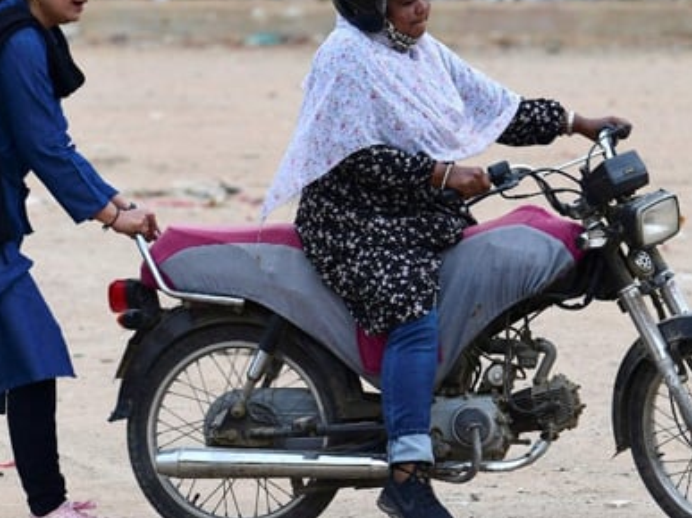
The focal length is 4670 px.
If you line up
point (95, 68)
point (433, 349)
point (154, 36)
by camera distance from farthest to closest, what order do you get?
point (154, 36) > point (95, 68) > point (433, 349)

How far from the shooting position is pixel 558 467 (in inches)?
517

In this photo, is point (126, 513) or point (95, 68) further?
point (95, 68)

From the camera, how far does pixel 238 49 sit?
4883cm

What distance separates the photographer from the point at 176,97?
1436 inches

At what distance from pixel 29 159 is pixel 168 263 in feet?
1.67

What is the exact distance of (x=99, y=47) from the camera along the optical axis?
48837 mm

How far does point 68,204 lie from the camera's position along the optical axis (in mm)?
10845

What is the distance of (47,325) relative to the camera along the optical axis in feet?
36.0

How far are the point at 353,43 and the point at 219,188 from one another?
14.5 meters

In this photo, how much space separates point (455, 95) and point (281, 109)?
23.3 meters

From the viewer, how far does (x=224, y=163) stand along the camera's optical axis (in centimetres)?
2795

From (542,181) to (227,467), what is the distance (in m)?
1.03

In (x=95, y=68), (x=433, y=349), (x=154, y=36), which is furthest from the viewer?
(x=154, y=36)

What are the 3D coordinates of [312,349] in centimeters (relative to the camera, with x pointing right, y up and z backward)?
(-8, -21, -1111)

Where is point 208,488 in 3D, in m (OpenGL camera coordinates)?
(-0.36, -0.60, -12.27)

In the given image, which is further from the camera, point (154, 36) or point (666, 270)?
point (154, 36)

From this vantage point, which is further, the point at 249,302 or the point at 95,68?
the point at 95,68

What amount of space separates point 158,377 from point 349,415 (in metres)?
0.47

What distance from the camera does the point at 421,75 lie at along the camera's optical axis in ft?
35.4

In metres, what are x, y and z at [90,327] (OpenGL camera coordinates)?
(-0.99, -0.27, -17.99)

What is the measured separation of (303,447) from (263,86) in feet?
89.6

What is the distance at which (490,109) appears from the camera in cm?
1118
